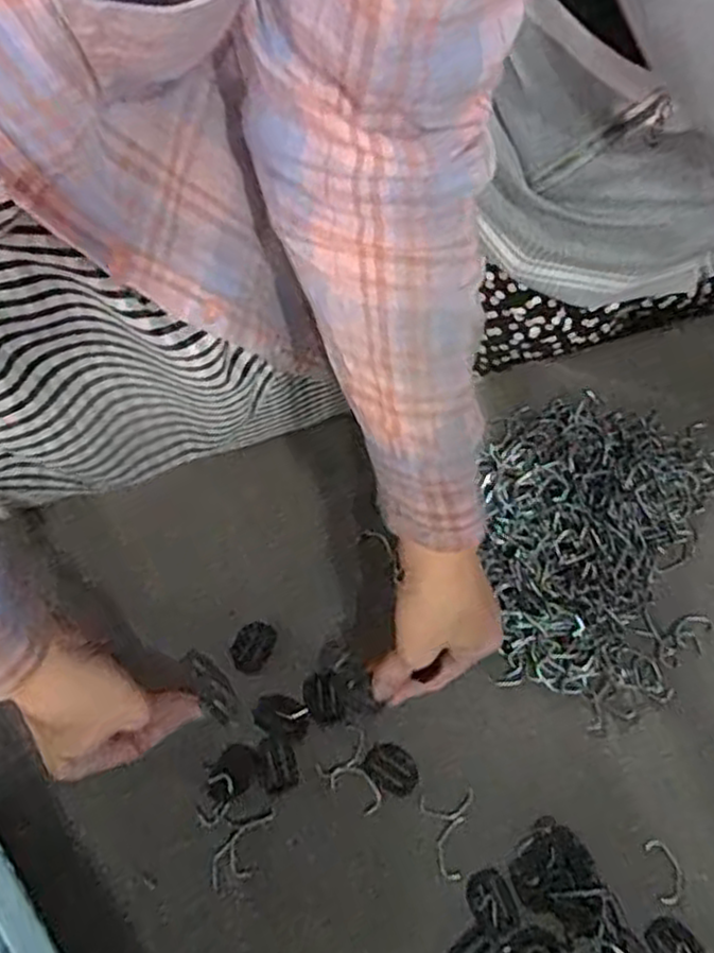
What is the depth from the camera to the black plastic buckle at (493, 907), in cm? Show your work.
Opposite edges: (475, 872), (505, 935)
Real size across the view ≈ 4.1 cm
Size in pixels = √((505 − 475)² + (935 − 872)²) = 70 px
Focal length ≈ 790 px
Distance from the camera = focal length × real size ÷ size in pixels = 790 × 4.1 ÷ 70 = 46.3 cm
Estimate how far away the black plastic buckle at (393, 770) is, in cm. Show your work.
Opposite edges: (369, 749), (414, 789)
Real size across the view ≈ 3.8 cm
Size in pixels = √((414 − 369)² + (789 − 749)²) = 60 px
Distance from the camera = focal length × real size ÷ size in pixels = 790 × 3.8 ÷ 60 = 50.0 cm
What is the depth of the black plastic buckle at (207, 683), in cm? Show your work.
Opposite edges: (192, 649), (229, 724)
Real size across the view ≈ 5.5 cm
Size in pixels = √((229 − 192)² + (724 − 649)²) = 84 px
Distance from the camera = focal length × real size ÷ size in pixels = 790 × 5.5 ÷ 84 = 51.7 cm
